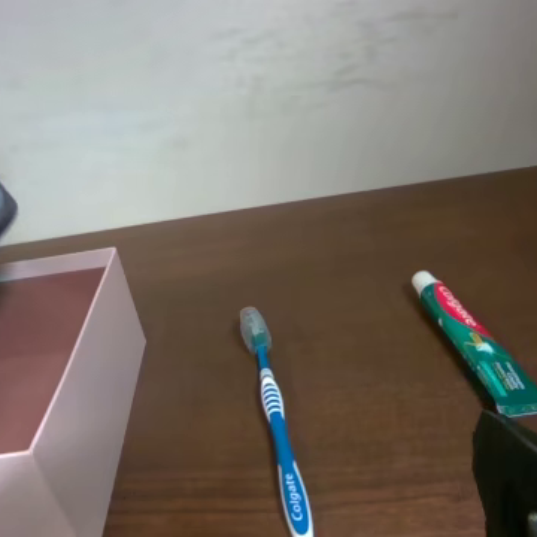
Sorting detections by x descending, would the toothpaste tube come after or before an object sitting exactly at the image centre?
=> before
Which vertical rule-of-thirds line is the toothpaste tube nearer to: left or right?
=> right
